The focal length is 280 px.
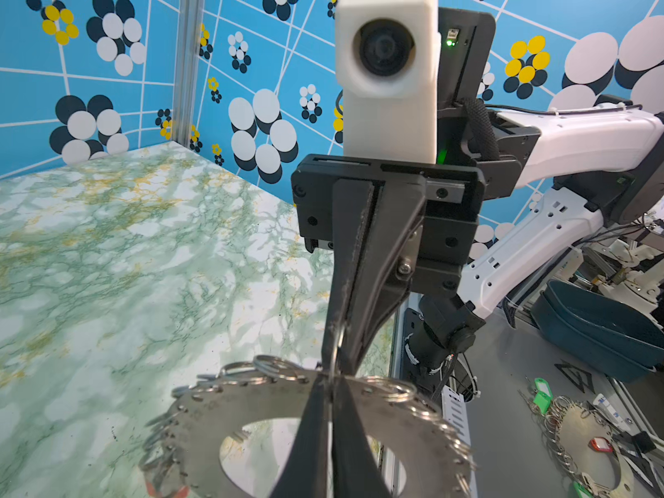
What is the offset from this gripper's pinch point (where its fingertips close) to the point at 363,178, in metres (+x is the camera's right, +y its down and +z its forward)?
(0.018, -0.077, 0.038)

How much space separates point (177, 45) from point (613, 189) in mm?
883

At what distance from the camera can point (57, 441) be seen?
266 mm

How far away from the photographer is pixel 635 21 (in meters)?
0.47

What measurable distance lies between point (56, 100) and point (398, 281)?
705 millimetres

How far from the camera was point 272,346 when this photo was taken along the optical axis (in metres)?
0.42

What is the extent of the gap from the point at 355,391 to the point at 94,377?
352 mm

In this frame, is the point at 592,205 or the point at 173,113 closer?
the point at 592,205

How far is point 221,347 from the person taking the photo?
390 mm

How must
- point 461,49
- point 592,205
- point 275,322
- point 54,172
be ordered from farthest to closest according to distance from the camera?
1. point 54,172
2. point 275,322
3. point 592,205
4. point 461,49

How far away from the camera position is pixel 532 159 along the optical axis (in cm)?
22.9

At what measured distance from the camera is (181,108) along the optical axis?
742 mm

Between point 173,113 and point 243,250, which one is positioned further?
point 173,113

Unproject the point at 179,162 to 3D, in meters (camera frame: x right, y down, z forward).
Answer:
(-0.387, -0.210, 0.689)

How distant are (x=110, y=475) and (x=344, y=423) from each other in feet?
1.05

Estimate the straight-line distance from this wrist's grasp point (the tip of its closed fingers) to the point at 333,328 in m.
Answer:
0.02

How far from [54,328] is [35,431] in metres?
0.11

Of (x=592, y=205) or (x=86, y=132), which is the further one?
(x=86, y=132)

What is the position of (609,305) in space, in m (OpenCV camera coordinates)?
(0.757, 0.144, 0.782)

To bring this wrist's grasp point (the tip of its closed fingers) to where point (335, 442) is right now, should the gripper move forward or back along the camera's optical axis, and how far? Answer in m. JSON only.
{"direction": "back", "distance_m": 0.027}

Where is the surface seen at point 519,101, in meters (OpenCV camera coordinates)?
(0.392, -0.290, 0.572)

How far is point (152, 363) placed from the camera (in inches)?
13.45

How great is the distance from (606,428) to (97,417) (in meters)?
0.82

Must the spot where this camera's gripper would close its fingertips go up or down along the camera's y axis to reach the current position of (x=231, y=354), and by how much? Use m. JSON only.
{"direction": "down", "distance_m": 0.089}

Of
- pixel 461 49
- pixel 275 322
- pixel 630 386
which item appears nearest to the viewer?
pixel 461 49

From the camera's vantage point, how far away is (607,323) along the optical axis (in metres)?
0.78

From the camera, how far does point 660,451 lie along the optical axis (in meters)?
0.56
